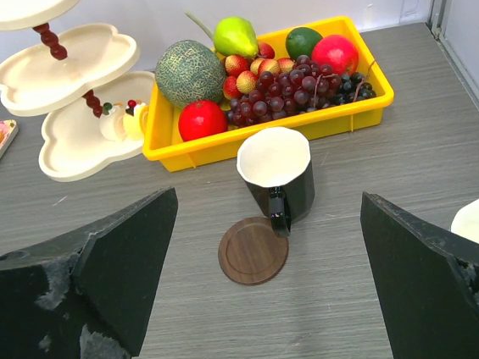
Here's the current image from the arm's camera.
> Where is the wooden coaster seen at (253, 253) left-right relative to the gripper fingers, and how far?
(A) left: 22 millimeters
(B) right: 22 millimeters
A
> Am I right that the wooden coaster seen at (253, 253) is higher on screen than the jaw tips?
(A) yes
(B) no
B
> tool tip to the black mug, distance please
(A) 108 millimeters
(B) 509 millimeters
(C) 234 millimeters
C
